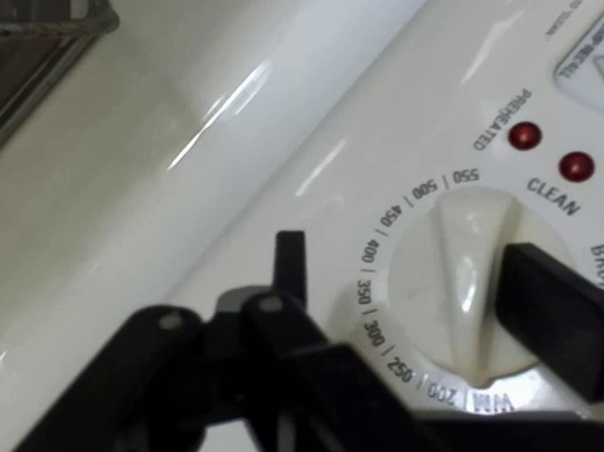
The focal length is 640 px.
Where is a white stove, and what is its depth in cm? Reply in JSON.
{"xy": [583, 115], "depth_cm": 18.8}
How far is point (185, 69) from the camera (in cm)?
33.1
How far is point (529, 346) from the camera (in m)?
0.156
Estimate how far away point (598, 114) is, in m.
0.186
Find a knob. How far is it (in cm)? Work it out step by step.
Position in the image: (444, 262)
Opposite edges: (430, 360), (525, 209)
Span in pixels = √((525 - 430)² + (360 - 209)²) = 178 px
Physical span ≈ 5.0 cm
Depth = focal length × physical span / span in pixels = 640 × 5.0 / 178 = 18.0 cm
